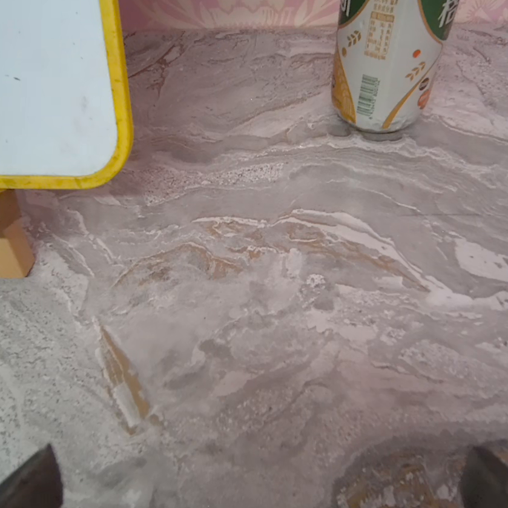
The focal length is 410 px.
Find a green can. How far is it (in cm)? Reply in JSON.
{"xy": [398, 9], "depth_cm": 21.1}
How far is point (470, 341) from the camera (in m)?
0.189
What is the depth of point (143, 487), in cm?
15.7
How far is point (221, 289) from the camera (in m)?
0.209
